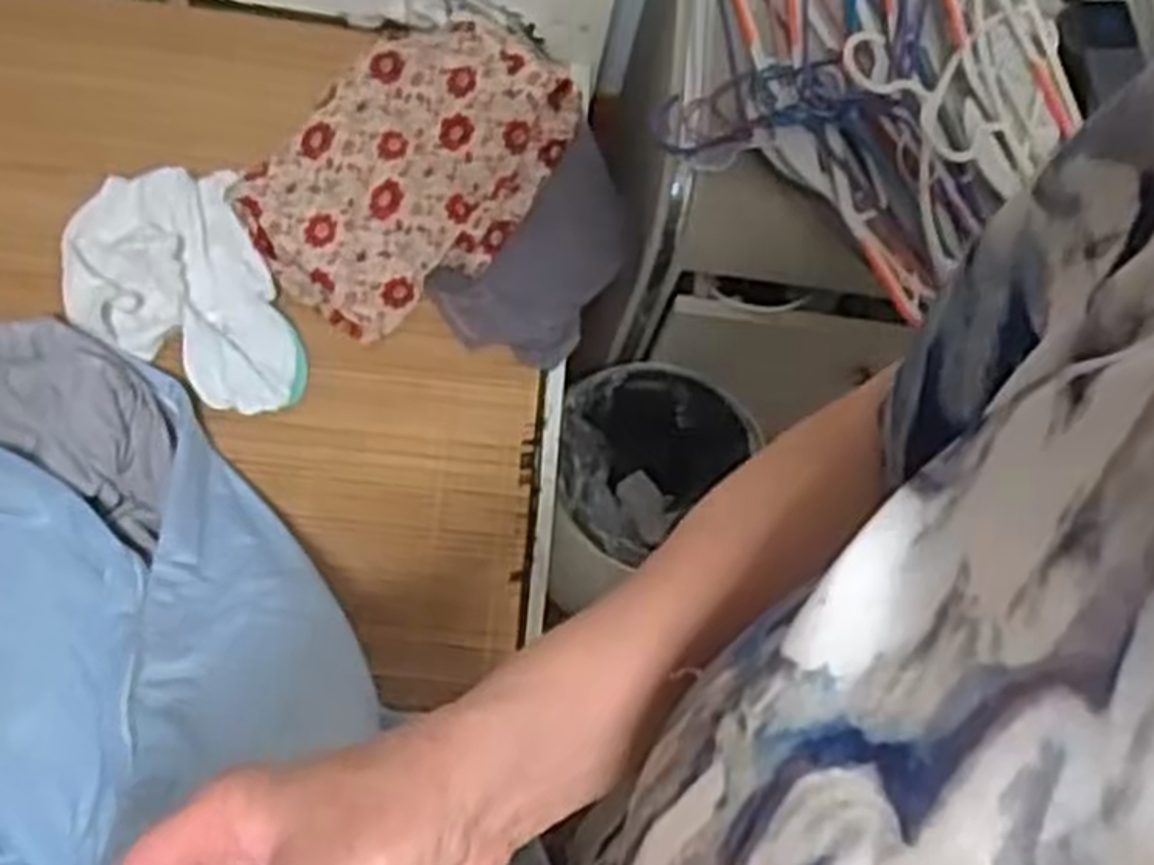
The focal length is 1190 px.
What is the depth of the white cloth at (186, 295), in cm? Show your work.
Opposite edges: (65, 317), (289, 317)
Actual size ~ 18.2 cm
Apparent size = 289 - 65 = 224 px
Depth = focal length * actual size / apparent size = 1190 * 18.2 / 224 = 96.7 cm
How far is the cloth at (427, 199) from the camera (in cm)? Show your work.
Opposite edges: (537, 47), (288, 302)
Actual size ~ 30.2 cm
Apparent size = sqrt((537 - 288)**2 + (302 - 47)**2) = 356 px
Depth = focal length * actual size / apparent size = 1190 * 30.2 / 356 = 100.9 cm
